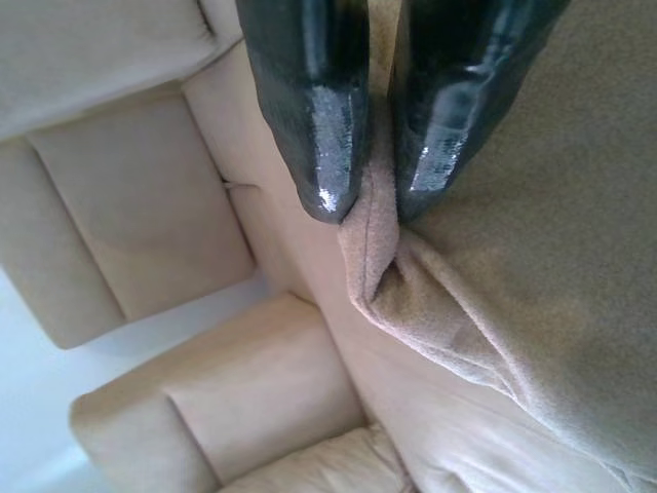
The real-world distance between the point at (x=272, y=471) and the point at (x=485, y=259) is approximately 33.0 inches.
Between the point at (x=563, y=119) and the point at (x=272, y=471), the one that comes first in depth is the point at (x=563, y=119).
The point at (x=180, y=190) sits 48.4 inches from the camera.
